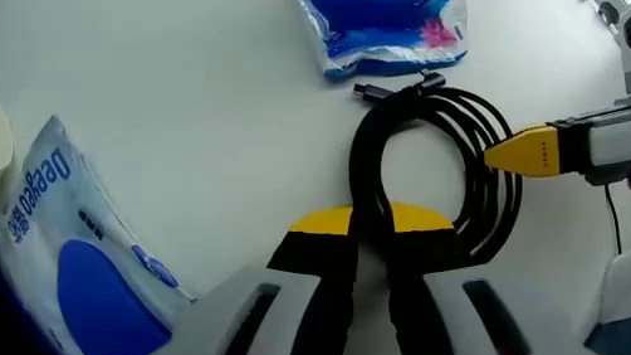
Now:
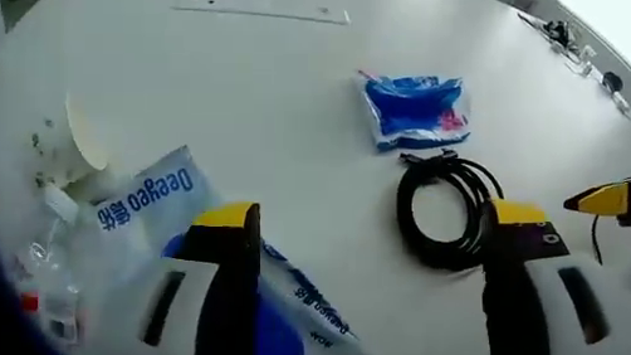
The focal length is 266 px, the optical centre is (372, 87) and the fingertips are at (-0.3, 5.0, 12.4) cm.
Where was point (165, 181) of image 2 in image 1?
[40, 172]
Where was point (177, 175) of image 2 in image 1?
[52, 160]
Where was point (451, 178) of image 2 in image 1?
[439, 118]
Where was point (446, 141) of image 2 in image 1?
[433, 64]
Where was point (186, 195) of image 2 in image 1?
[65, 185]
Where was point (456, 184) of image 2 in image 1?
[446, 127]
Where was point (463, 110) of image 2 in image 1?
[455, 19]
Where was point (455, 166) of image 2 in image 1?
[443, 101]
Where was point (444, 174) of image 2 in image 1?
[427, 113]
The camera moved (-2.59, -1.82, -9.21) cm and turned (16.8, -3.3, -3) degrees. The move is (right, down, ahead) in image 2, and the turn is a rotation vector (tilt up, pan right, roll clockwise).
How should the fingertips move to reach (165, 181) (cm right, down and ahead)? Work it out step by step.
Match in image 1: (40, 172)
Lens distortion: too large to triangulate
Estimated depth ≈ 13.4 cm
Right of the camera ≈ -14.4 cm
Down from the camera ≈ 6.5 cm
From the fingertips = (right, down, depth) - fingertips = (-14.4, 6.5, 13.4) - (-0.3, 5.0, 12.4) = (-14.1, 1.5, 1.0) cm
Between the fingers? no
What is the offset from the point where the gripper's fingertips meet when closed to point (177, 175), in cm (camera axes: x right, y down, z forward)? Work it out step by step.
Match in image 1: (52, 160)
Lens distortion: too large to triangulate
Estimated depth ≈ 14.3 cm
Right of the camera ≈ -13.7 cm
Down from the camera ≈ 6.2 cm
From the fingertips = (right, down, depth) - fingertips = (-13.7, 6.2, 14.3) - (-0.3, 5.0, 12.4) = (-13.4, 1.2, 1.9) cm
Between the fingers? no
